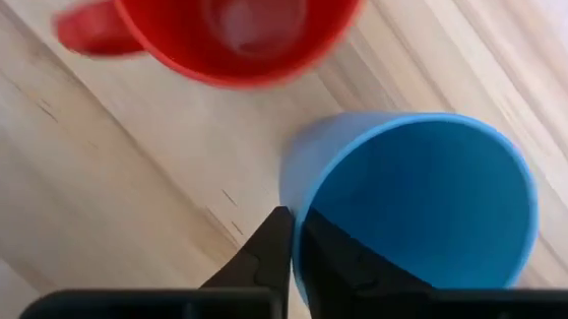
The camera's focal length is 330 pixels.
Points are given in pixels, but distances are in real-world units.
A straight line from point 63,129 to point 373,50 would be 0.20 metres long.
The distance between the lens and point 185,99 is 0.20 metres.
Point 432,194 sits 0.14 metres from the camera.
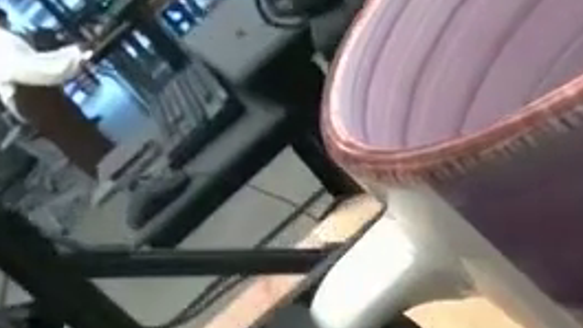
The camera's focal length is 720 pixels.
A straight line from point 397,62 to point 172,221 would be 0.90 metres long.
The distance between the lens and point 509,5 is 0.13 metres.
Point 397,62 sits 0.12 metres from the camera.
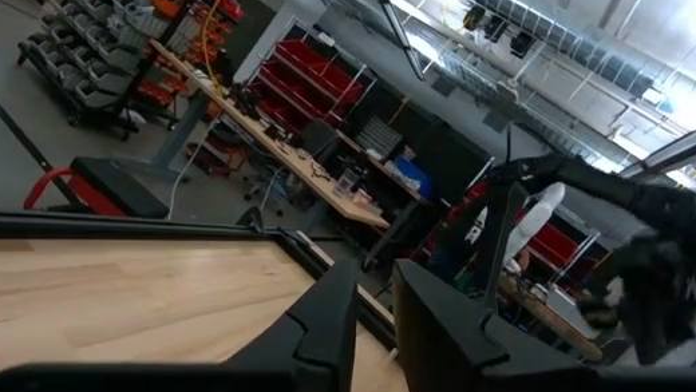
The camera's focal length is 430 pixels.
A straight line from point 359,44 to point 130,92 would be 2.67 metres long.
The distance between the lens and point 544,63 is 4.03 metres.
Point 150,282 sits 0.46 metres from the camera.
